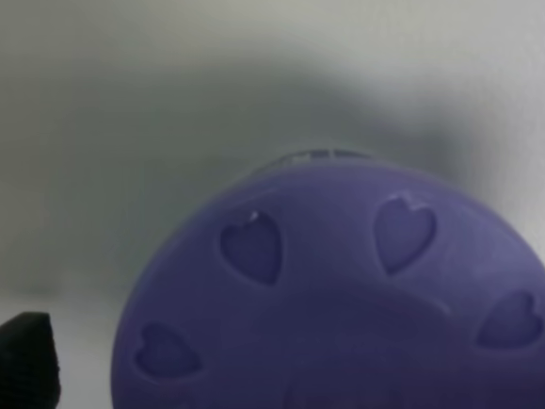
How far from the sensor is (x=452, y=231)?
8.4 cm

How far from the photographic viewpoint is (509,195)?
0.460 ft

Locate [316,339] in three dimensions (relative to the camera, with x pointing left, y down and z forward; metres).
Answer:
(-0.007, 0.020, 0.085)

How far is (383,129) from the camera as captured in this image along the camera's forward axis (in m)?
0.139

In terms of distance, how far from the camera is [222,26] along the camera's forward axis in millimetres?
136

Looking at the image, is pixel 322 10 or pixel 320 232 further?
pixel 322 10

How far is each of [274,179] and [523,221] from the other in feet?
0.282

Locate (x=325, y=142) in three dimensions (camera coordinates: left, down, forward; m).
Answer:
(-0.013, -0.015, 0.140)

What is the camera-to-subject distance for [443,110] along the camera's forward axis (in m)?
0.137

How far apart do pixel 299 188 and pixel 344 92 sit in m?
0.062

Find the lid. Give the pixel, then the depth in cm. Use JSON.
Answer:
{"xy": [346, 308], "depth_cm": 8.4}

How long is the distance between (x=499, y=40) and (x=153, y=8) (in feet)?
0.266

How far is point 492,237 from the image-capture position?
8.4cm

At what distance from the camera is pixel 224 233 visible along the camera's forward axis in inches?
3.28

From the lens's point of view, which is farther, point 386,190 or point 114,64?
point 114,64

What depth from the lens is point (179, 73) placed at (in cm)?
13.9

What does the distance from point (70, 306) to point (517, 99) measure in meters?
0.124
